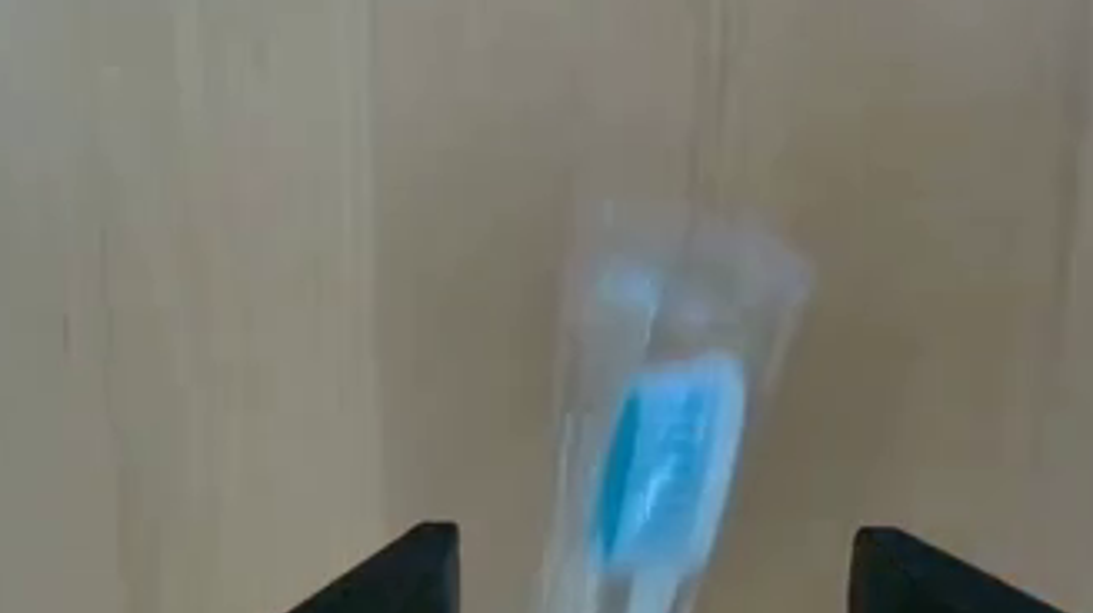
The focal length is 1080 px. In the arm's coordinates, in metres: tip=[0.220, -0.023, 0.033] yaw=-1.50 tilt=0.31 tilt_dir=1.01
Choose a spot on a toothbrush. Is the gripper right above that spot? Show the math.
Toothbrush: at (681, 418)
Going straight down, the gripper lands at: (699, 482)
Gap right in the picture ≈ -0.002 m
Gap up in the picture ≈ 0.009 m
Picture right, in the arm's axes = (cos(yaw), sin(yaw)) = (cos(-1.50), sin(-1.50)) = (0.071, -0.997)
Picture up, in the arm's axes = (-sin(yaw), cos(yaw)) = (0.997, 0.071)
Move = gap right × picture right + gap up × picture up = -0.002 × (0.071, -0.997) + 0.009 × (0.997, 0.071) = (0.009, 0.003) m
Target = tip + move = (0.220, -0.023) + (0.009, 0.003) = (0.229, -0.020) m
Length of the move = √(0.009² + 0.003²) = 0.009 m
Lined up (within 0.02 m)? 0.009 < 0.02, so yes
